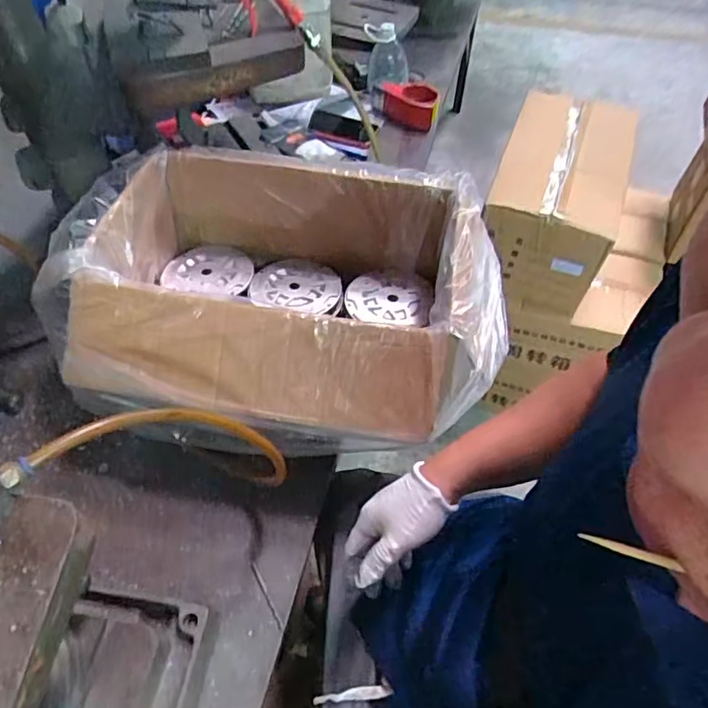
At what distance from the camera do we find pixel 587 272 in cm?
108.5

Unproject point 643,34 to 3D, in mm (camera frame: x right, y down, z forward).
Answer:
(1193, -1314, 2318)

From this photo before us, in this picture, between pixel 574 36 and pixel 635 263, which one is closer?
pixel 635 263

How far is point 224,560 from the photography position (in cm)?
68.7

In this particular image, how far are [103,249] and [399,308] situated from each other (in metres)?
0.398

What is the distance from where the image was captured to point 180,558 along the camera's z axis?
0.684 m

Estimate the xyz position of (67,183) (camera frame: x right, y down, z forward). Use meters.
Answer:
(-0.453, -0.270, 0.891)

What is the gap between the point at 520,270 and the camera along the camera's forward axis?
114.3cm

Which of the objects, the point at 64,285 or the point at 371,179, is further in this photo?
the point at 371,179

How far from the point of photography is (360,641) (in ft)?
2.037

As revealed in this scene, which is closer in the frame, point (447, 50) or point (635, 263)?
point (635, 263)

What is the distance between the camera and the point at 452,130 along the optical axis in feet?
7.116

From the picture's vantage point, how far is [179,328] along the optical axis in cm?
62.9

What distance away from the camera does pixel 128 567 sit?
66.5 cm

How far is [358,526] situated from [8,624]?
0.296 meters

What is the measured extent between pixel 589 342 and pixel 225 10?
36.43 inches

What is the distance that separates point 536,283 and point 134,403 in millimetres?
825

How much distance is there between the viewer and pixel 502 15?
238.6 cm

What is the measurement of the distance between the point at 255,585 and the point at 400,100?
92.8 cm

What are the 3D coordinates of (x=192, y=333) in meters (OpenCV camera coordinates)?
(-0.180, -0.023, 0.630)

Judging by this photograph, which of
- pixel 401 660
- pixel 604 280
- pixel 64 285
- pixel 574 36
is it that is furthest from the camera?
pixel 574 36

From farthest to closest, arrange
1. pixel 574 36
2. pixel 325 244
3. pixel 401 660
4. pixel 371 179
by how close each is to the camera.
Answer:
pixel 574 36 → pixel 325 244 → pixel 371 179 → pixel 401 660

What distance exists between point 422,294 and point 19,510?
0.580 m
